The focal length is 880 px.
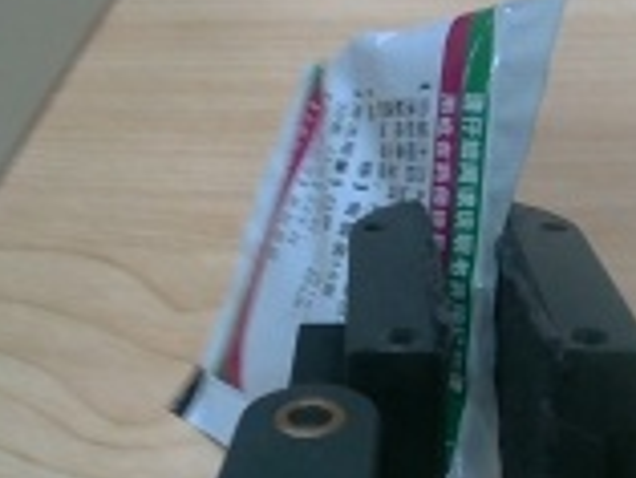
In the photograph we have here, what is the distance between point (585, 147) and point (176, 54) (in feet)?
0.369

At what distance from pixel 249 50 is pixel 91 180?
0.050 meters

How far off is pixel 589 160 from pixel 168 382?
0.300ft

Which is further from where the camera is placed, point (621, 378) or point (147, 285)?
point (147, 285)

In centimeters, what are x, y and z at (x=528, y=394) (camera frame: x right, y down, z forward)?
(2.0, 1.4, 8.1)

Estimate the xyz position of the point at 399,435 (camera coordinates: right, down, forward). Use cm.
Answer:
(0.7, 1.7, 7.8)

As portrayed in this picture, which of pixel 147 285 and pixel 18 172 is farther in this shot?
pixel 18 172

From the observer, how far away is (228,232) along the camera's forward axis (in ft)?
0.614

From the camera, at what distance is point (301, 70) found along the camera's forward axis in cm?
21.2

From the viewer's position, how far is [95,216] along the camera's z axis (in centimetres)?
20.4

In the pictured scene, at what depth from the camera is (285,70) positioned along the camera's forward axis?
0.214 meters

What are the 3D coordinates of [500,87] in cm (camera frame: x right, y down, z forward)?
(2.1, -1.8, 10.2)

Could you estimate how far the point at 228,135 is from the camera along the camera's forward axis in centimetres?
20.6

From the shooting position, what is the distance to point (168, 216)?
0.196 m

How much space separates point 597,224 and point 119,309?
0.097 m

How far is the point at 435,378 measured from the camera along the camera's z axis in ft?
0.252

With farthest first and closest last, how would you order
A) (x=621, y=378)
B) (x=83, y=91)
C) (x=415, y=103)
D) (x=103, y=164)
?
1. (x=83, y=91)
2. (x=103, y=164)
3. (x=415, y=103)
4. (x=621, y=378)

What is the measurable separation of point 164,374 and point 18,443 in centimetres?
3.1

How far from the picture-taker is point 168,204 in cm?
19.8

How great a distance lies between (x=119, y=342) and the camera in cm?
18.0

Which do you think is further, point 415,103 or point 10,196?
point 10,196

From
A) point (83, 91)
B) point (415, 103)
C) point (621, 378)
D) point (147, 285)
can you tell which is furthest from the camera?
point (83, 91)
